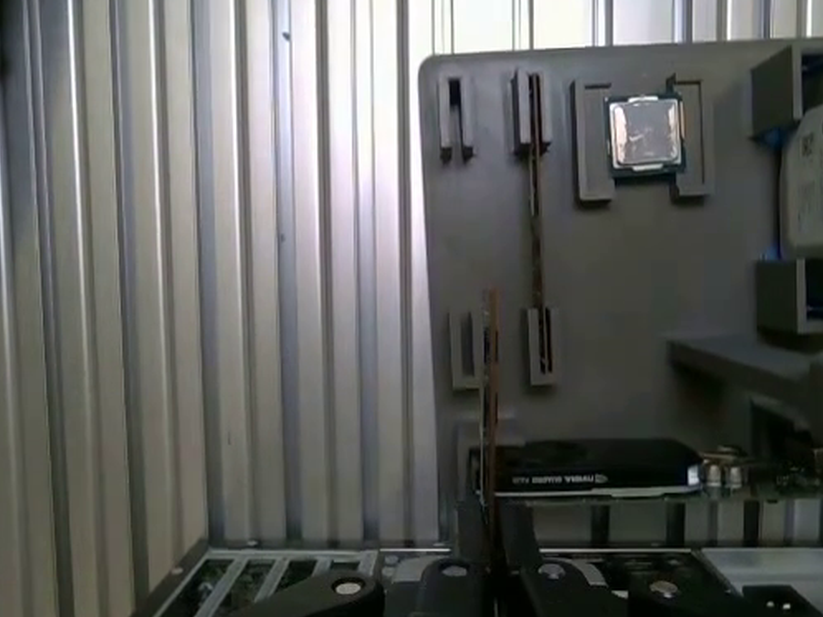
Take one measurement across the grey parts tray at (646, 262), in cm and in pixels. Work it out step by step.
Actual size ≈ 15.7 cm
Edges: (430, 279), (752, 265)
Size in pixels = √((752 − 430)² + (279 − 265)²) = 322 px
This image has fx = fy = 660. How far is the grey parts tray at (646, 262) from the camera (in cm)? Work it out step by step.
Depth = focal length × actual size / size in pixels = 660 × 15.7 / 322 = 32.2 cm
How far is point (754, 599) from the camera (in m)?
0.307
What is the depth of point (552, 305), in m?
0.317
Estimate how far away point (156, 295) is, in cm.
32.2
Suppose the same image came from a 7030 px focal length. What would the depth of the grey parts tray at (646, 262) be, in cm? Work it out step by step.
Depth = focal length × actual size / size in pixels = 7030 × 15.7 / 322 = 342.8 cm
